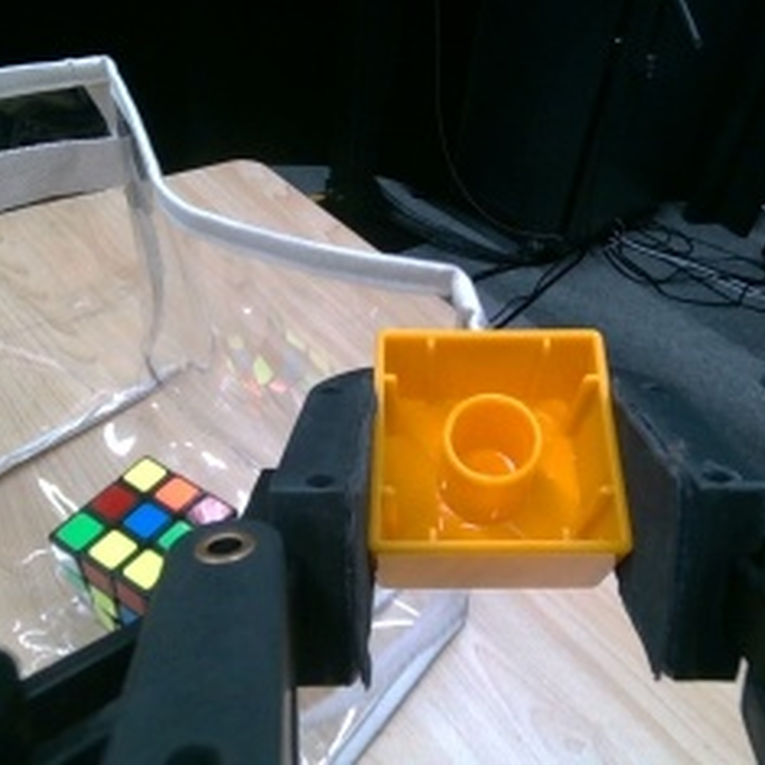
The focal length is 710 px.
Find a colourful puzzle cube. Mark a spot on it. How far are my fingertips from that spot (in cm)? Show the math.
Where the fingertips would meet: at (484, 416), depth ≈ 11.2 cm
Colourful puzzle cube: at (112, 545), depth ≈ 29.5 cm
Forward = object depth − fingertip depth = 29.5 − 11.2 = 18.3 cm
Right of the fingertips ≈ -14.1 cm
Down from the fingertips ≈ 6.5 cm
Total distance = √(forward² + right² + down²) = √(18.3² + (-14.1)² + 6.5²) = 24.0 cm
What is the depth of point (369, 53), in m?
1.510
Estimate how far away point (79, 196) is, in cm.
58.9
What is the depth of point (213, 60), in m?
1.402
